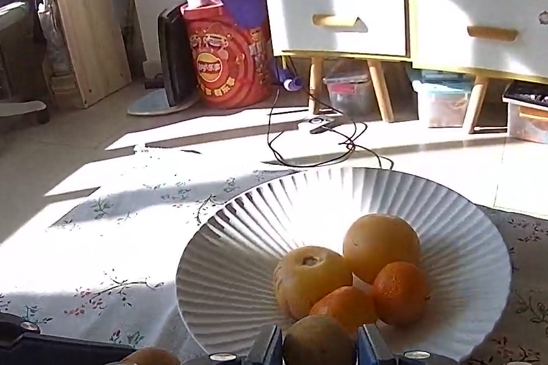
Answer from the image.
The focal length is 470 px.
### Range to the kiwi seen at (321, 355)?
Estimated at 13.4 centimetres.

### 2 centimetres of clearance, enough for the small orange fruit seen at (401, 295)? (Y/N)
N

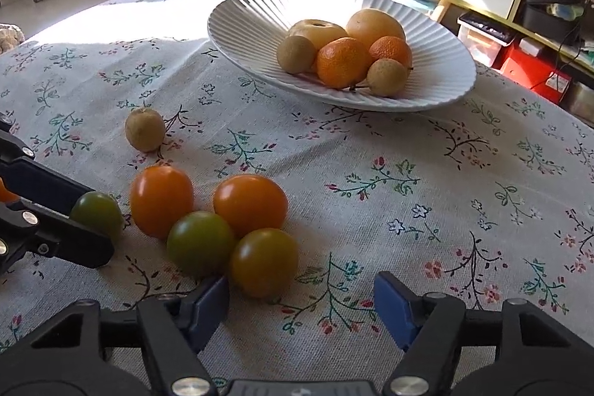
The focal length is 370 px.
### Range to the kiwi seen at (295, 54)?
Estimated at 23.1 centimetres.

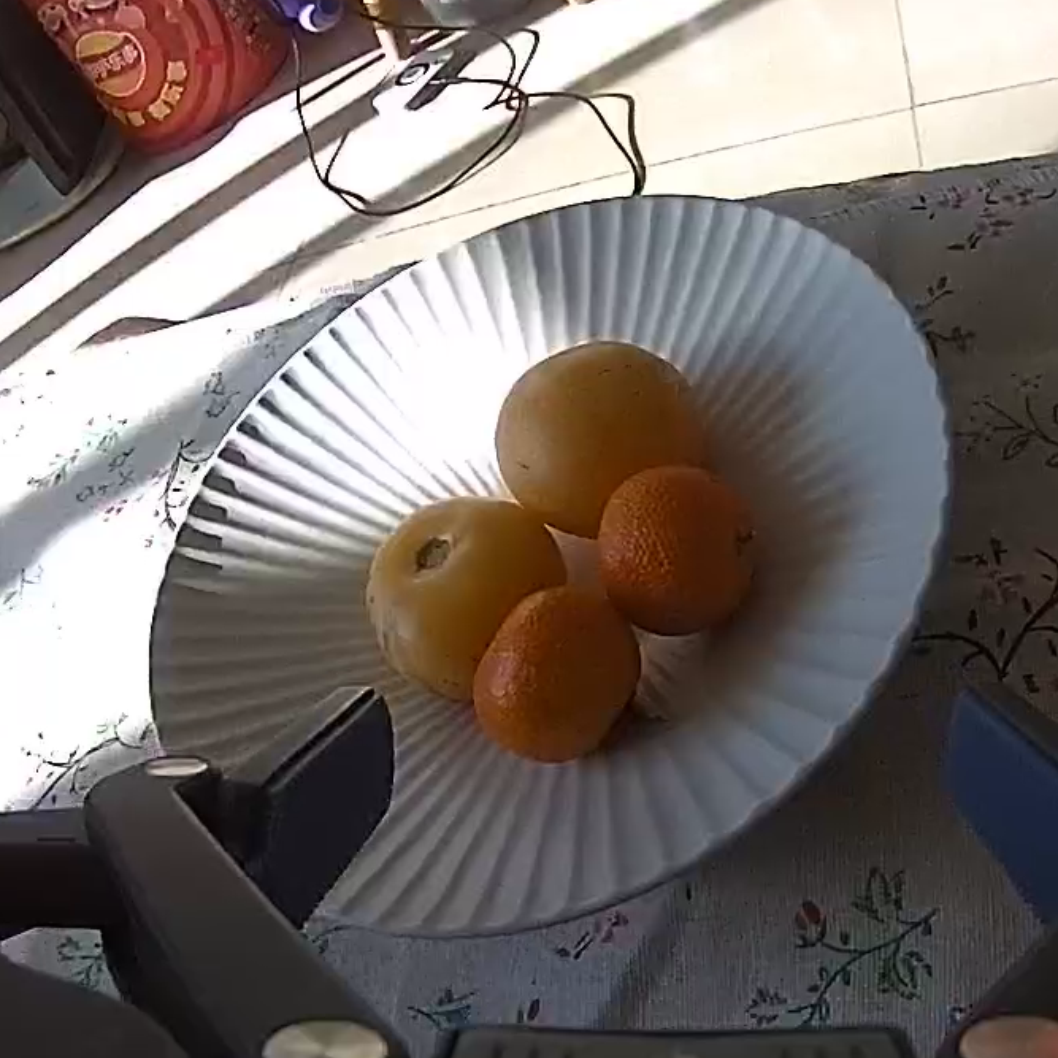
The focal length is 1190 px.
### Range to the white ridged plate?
Estimated at 28.6 centimetres.

